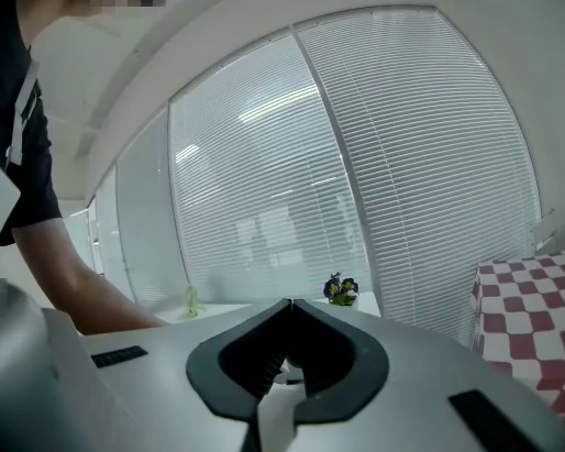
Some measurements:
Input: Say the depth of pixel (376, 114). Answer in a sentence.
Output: It's about 54.8 cm away.
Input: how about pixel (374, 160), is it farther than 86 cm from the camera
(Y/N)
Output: N
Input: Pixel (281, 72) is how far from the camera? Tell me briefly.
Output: Depth: 68.1 cm.
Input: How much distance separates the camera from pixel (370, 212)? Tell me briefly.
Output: 59.8 cm or so.
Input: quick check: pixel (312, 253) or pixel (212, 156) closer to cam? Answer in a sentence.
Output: Pixel (312, 253) is in front.
